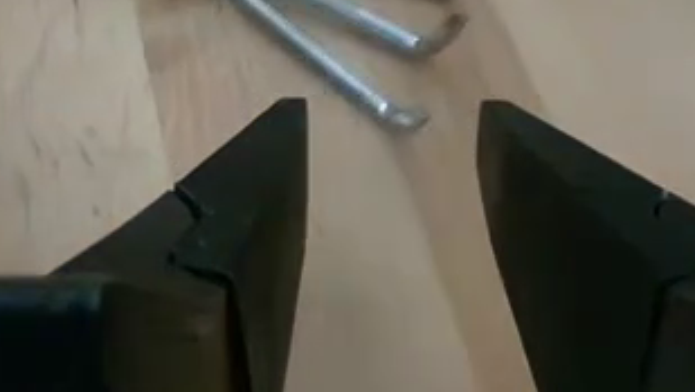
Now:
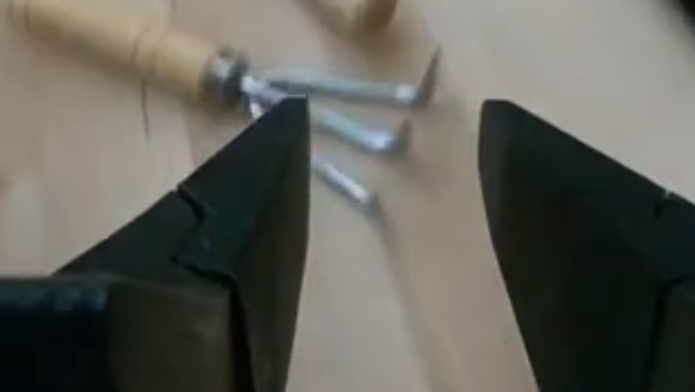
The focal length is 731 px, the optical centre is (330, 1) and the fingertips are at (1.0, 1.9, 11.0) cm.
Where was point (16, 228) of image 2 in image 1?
out of view
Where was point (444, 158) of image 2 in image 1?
[470, 60]
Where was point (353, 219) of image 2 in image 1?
[360, 126]
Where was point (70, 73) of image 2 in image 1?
out of view
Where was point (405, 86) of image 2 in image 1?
out of view
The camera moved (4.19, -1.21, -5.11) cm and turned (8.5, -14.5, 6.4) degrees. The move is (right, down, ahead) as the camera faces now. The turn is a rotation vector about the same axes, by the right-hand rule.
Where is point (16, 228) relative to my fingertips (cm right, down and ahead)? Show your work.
In image 1: out of view, so can't triangulate
Depth by eye: about 21.0 cm
Right of the camera = (x - centre x) * depth / focal length = (16 - 330) * 21.0 / 731 = -9.0 cm
Down from the camera = (y - centre y) * depth / focal length = (228 - 1) * 21.0 / 731 = 6.5 cm
Offset = (right, down, depth) - fingertips = (-9.0, 6.5, 21.0) - (1.0, 1.9, 11.0) = (-10.0, 4.6, 10.0) cm
Is that point where the fingertips would close? no
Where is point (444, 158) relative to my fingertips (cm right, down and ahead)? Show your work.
In image 1: (470, 60)
Lens distortion: small
Without the rotation = (470, 60) rotated by (-8.5, 14.5, -6.4) degrees = (695, 153)
Parallax in x = 695 - 444 = 251 px
Pixels from centre = 695 - 330 = 365 px
Depth = (focal length * move right - pixels from centre * move ahead) / parallax = (731 * 4.19 - 365 * (-5.11)) / 251 = (3062.89 - (-1865.15)) / 251 = 4928.04 / 251 = 19.6 cm
Right of the camera = (x - centre x) * depth / focal length = (444 - 330) * 19.6 / 731 = 3.1 cm
Down from the camera = (y - centre y) * depth / focal length = (158 - 1) * 19.6 / 731 = 4.2 cm
Offset = (right, down, depth) - fingertips = (3.1, 4.2, 19.6) - (1.0, 1.9, 11.0) = (2.1, 2.3, 8.6) cm
Is that point where the fingertips would close? no
